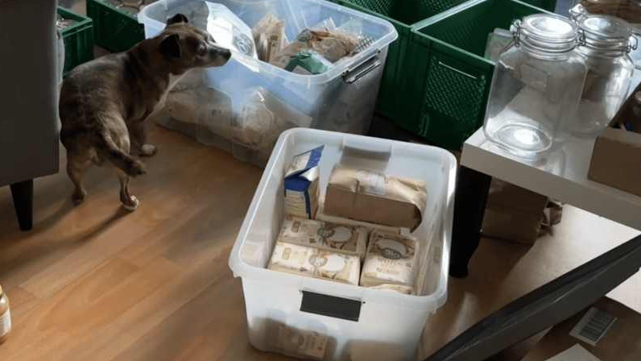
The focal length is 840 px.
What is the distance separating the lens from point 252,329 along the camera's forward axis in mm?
1736

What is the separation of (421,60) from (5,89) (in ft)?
3.79

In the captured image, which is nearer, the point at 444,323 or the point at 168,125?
the point at 444,323

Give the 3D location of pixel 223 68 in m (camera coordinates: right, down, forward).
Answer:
(-0.27, -0.31, 2.29)

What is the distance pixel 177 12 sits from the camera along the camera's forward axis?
8.14 feet

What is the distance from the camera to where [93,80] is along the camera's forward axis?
6.64 feet

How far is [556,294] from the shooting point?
56.8 inches

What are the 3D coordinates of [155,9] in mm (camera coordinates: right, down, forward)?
(-485, -503, 2427)

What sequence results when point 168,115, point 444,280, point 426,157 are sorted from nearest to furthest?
point 444,280
point 426,157
point 168,115

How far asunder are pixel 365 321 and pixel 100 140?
77 centimetres

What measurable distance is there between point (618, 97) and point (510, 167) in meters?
0.37

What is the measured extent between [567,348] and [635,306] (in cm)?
62

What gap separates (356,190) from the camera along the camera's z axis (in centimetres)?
173

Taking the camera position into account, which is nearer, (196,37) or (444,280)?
(444,280)

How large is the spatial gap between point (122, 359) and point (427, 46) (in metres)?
1.19

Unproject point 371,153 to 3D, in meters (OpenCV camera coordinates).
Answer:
(0.12, -0.06, 1.92)

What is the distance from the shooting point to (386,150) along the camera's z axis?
193 centimetres

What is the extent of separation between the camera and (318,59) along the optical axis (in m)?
2.21

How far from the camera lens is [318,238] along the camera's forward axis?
5.73 feet

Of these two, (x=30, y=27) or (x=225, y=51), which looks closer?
(x=30, y=27)

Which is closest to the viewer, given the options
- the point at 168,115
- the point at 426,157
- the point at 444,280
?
the point at 444,280

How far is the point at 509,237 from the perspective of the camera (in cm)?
212

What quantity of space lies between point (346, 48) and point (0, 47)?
962 mm
